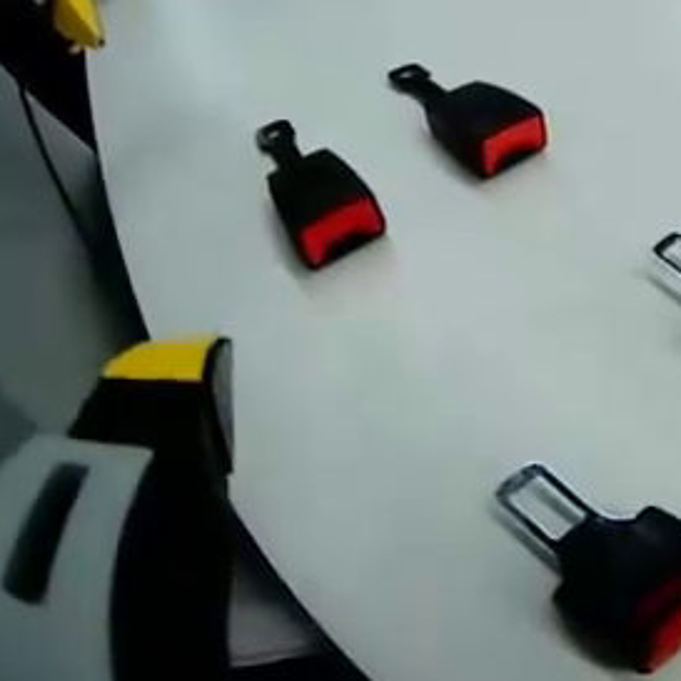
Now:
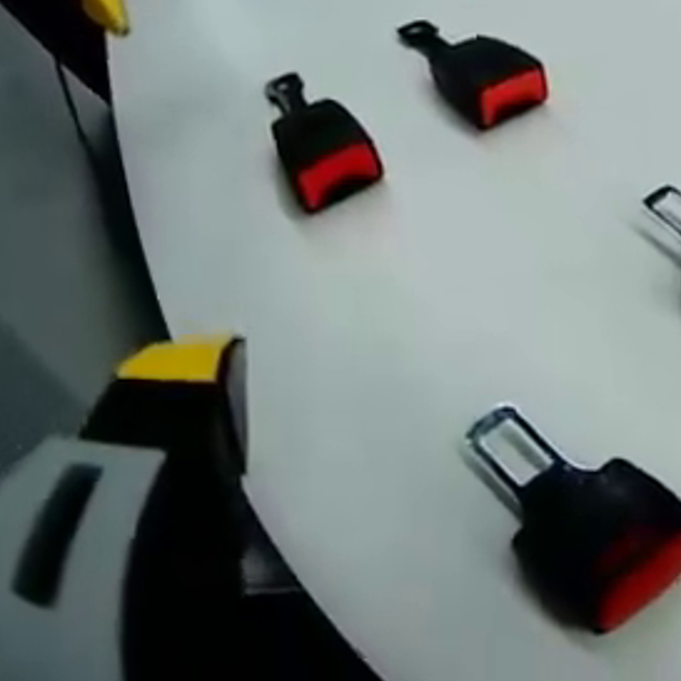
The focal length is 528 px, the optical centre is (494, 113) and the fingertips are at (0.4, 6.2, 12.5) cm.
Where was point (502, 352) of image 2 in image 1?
[521, 406]
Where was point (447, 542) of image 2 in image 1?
[485, 599]
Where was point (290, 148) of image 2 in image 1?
[288, 202]
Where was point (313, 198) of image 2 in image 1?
[316, 254]
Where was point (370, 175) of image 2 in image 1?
[373, 231]
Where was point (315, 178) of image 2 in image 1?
[318, 234]
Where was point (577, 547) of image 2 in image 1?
[617, 595]
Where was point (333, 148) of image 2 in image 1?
[334, 204]
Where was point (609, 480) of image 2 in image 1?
[643, 528]
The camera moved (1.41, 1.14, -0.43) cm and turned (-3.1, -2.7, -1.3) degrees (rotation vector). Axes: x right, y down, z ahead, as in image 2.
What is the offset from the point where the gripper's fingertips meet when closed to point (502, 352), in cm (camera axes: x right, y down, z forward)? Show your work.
Match in image 1: (521, 406)
Lens distortion: large, but it mostly cancels out here
Corrected for the turn = (521, 406) rotated by (3.1, 2.7, 1.3) degrees = (539, 371)
Shift in x = 539 - 502 = 37 px
Pixels from centre = 539 - 494 = 45 px
Depth = (focal length * move right - pixels from centre * move ahead) / shift = (528 * 1.41 - 45 * (-0.43)) / 37 = (744.48 - (-19.35)) / 37 = 763.83 / 37 = 20.6 cm
Right of the camera: about 0.3 cm
Down from the camera: about 10.0 cm
From the fingertips = (right, down, depth) - fingertips = (0.3, 10.0, 20.6) - (0.4, 6.2, 12.5) = (-0.1, 3.8, 8.1) cm
Would closing now pinch that exact spot? no
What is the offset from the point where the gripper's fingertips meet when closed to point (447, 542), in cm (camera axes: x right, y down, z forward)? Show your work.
Match in image 1: (485, 599)
Lens distortion: too large to triangulate
Estimated depth: about 13.5 cm
Right of the camera: about -1.6 cm
Down from the camera: about 14.6 cm
From the fingertips = (right, down, depth) - fingertips = (-1.6, 14.6, 13.5) - (0.4, 6.2, 12.5) = (-2.0, 8.4, 1.0) cm
Would closing now pinch that exact spot? no
